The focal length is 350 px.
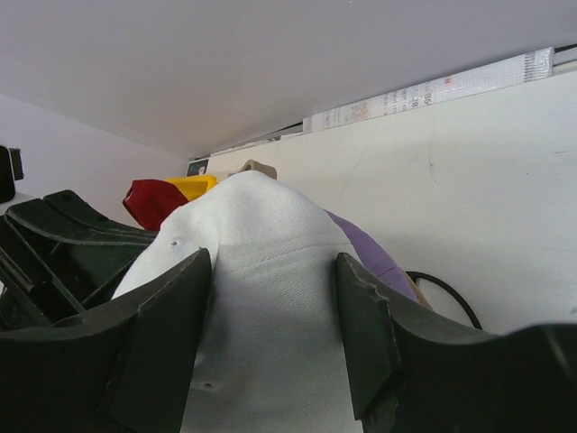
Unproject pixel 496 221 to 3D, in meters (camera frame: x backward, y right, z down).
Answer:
(-0.286, 0.169, 0.000)

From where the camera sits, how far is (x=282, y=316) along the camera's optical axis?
129 millimetres

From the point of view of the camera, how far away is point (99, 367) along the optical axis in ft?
0.20

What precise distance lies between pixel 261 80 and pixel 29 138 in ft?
1.79

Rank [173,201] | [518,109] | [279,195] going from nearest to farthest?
[279,195] → [518,109] → [173,201]

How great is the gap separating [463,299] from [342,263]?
0.21 m

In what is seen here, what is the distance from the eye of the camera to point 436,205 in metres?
0.33

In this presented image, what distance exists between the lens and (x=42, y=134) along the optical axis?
2.360 ft

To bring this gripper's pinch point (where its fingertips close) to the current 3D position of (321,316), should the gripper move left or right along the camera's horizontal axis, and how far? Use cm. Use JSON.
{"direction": "right", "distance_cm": 1.8}

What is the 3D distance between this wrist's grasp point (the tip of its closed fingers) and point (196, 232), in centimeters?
3.6

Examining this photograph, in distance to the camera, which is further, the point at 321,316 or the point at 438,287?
the point at 438,287

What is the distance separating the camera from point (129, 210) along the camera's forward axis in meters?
0.64

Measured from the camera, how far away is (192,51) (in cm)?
42.6

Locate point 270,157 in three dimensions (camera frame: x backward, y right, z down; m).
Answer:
(-0.577, -0.029, -0.105)

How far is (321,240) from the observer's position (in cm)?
14.2

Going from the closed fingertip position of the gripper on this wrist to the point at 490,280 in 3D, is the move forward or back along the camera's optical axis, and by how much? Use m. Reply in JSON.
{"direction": "forward", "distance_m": 0.128}

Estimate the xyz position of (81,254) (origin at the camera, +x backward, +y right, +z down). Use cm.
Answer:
(-21.6, -12.8, 2.0)

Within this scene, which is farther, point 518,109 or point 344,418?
point 518,109

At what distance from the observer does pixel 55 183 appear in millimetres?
736

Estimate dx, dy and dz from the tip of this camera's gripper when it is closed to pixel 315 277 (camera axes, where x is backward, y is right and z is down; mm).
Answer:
(16, 16, 4)

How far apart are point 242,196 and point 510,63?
304 millimetres

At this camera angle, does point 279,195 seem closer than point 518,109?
Yes

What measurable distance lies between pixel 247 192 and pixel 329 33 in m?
0.26

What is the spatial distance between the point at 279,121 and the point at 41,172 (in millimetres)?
520

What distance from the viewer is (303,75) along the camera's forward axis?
43.1cm

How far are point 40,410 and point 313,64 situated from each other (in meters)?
0.41

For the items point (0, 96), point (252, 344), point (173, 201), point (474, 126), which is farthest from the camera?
point (0, 96)
